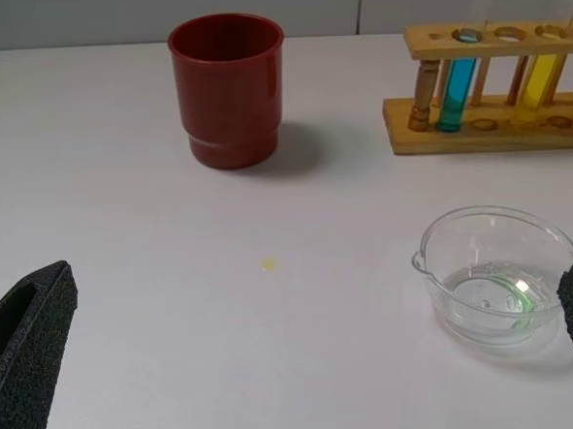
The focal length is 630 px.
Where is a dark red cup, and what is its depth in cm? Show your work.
Pixel: (223, 45)
Edge pixels: (225, 14), (225, 168)
Size in pixels = 168 − 14 = 154 px
Real size ≈ 11.4 cm
Depth = focal length × real size ÷ size in pixels = 630 × 11.4 ÷ 154 = 46.6 cm
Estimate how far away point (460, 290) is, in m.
0.385
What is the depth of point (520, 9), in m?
0.624
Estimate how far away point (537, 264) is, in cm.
38.5
